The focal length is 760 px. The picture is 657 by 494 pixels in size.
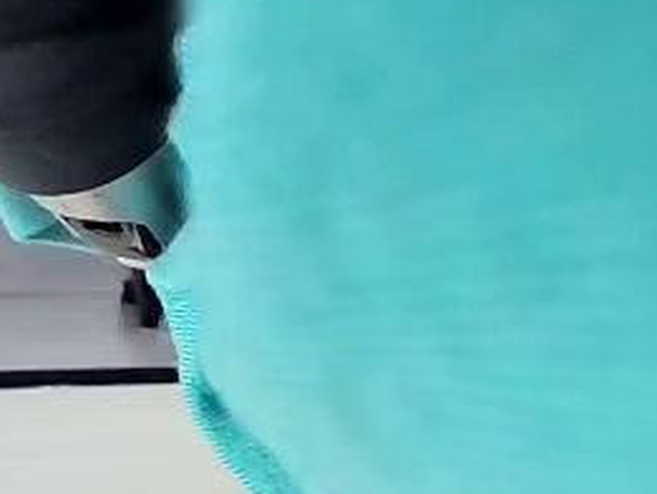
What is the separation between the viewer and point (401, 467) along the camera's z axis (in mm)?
58

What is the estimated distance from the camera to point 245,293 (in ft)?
0.191

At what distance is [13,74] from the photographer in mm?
58

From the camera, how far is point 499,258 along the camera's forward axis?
44mm

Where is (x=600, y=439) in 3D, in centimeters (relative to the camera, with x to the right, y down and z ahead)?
(1.4, 1.0, 4.5)

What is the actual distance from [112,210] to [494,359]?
0.052m

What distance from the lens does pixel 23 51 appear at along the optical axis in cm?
5.6

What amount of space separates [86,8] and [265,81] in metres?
0.018

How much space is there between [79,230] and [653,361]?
2.81 inches

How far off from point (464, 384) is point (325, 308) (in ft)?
0.034

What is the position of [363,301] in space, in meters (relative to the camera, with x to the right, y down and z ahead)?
(0.002, 0.003, 0.051)

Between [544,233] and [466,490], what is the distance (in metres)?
0.021

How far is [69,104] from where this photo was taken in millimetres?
63

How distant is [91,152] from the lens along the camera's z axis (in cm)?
7.2

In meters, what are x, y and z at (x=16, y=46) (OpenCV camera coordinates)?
(-0.024, -0.016, 0.055)

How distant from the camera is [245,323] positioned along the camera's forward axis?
0.060m

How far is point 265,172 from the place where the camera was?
0.167 feet
